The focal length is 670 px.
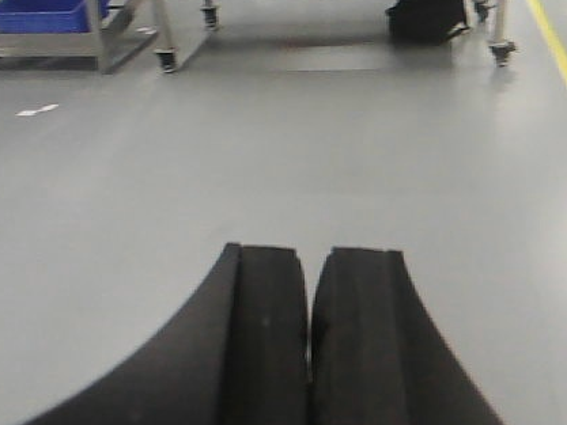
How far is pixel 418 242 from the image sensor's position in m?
1.70

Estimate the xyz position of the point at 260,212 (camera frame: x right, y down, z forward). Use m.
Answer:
(-0.063, 0.000, 1.883)

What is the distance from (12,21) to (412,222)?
217.5 cm

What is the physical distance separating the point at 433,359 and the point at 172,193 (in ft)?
6.44

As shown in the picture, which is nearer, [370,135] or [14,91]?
[370,135]

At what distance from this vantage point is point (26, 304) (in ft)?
5.34

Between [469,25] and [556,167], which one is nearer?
[556,167]

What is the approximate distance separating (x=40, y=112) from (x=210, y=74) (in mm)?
712

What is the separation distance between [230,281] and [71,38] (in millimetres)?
3130

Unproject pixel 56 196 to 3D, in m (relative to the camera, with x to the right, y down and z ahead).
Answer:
(-0.688, -0.051, 2.067)

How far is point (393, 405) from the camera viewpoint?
8.3cm

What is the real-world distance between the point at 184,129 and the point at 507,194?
1.15 m

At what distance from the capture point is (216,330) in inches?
3.70

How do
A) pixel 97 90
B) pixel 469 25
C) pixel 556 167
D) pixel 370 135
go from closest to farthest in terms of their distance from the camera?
pixel 556 167 < pixel 370 135 < pixel 97 90 < pixel 469 25

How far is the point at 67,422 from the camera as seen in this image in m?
0.07

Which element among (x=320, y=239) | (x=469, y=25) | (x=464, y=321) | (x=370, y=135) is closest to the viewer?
(x=464, y=321)

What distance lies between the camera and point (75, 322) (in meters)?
1.56

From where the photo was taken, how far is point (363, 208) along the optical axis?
1851mm

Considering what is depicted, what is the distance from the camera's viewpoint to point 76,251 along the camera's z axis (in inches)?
70.86

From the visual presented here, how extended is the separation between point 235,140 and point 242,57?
0.88 m

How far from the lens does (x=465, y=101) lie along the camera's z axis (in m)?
2.41

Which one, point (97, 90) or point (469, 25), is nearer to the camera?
point (97, 90)

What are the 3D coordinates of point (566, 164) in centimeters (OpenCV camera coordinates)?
(83.2, -14.0, 197.2)
